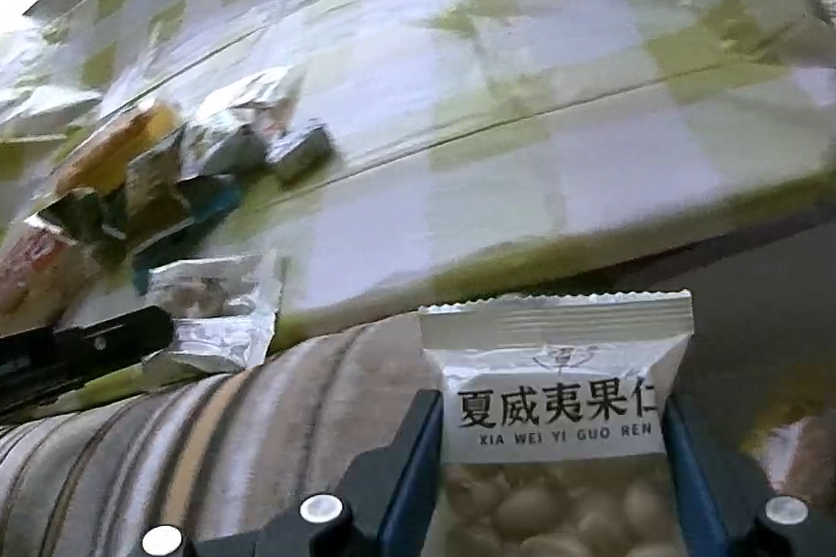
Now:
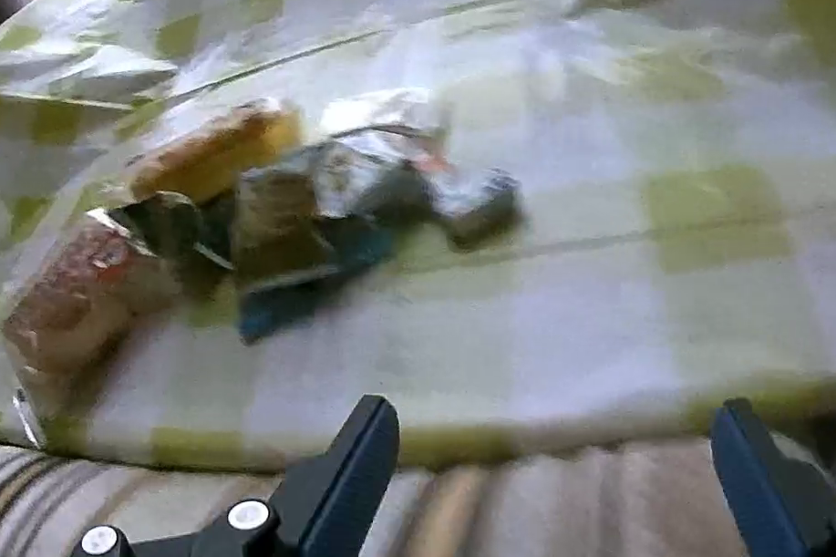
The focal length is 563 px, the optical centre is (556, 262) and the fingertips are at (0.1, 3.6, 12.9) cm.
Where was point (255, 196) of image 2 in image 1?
[137, 176]
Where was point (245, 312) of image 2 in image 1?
[137, 270]
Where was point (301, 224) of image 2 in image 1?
[166, 189]
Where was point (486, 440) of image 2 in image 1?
[285, 332]
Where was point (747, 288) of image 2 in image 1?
[504, 174]
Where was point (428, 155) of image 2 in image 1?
[272, 121]
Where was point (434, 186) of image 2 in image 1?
[269, 143]
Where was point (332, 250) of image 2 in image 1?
[189, 205]
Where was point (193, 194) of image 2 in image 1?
[99, 187]
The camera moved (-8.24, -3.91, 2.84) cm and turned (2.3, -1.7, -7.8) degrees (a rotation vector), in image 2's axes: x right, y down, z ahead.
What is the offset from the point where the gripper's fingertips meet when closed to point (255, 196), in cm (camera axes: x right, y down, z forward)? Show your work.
Match in image 1: (137, 176)
Lens distortion: too large to triangulate
Depth by eye ≈ 22.6 cm
Right of the camera ≈ -13.5 cm
Down from the camera ≈ -3.0 cm
From the fingertips = (right, down, depth) - fingertips = (-13.5, -3.0, 22.6) - (0.1, 3.6, 12.9) = (-13.6, -6.6, 9.7) cm
Would closing now pinch that exact spot? no
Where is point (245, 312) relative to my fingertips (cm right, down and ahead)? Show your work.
Match in image 1: (137, 270)
Lens distortion: too large to triangulate
Depth by eye ≈ 22.5 cm
Right of the camera ≈ -14.0 cm
Down from the camera ≈ 2.2 cm
From the fingertips = (right, down, depth) - fingertips = (-14.0, 2.2, 22.5) - (0.1, 3.6, 12.9) = (-14.1, -1.4, 9.6) cm
Would closing now pinch that exact spot? no
